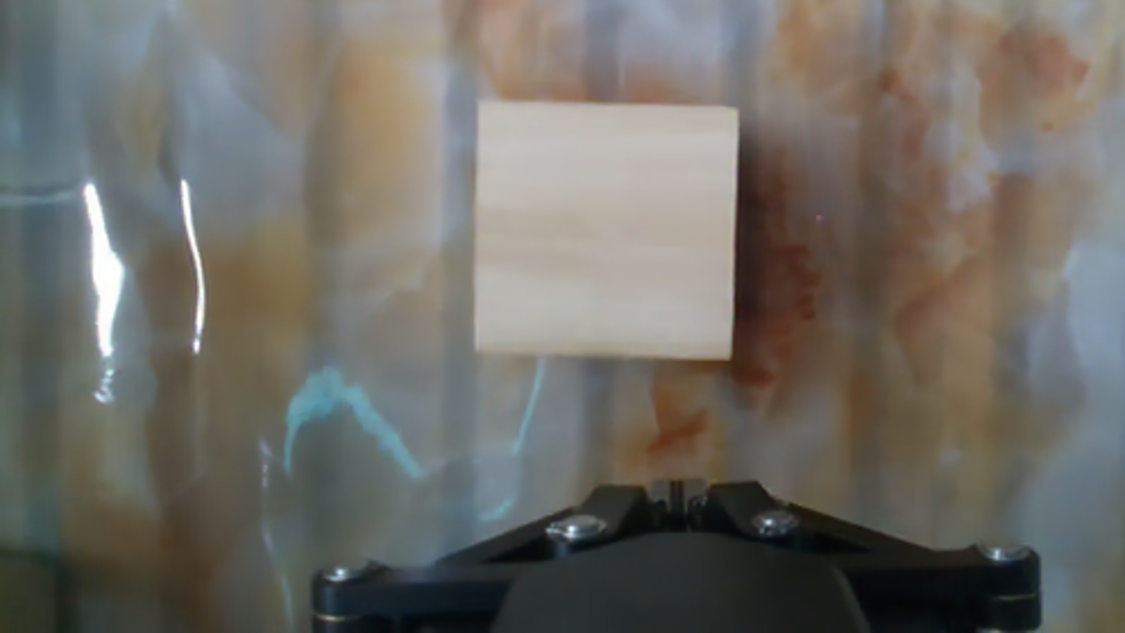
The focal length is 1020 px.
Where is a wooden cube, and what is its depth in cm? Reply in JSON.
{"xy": [606, 178], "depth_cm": 23.6}
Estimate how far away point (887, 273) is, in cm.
29.6
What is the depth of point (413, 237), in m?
0.293
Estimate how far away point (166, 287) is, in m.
0.291
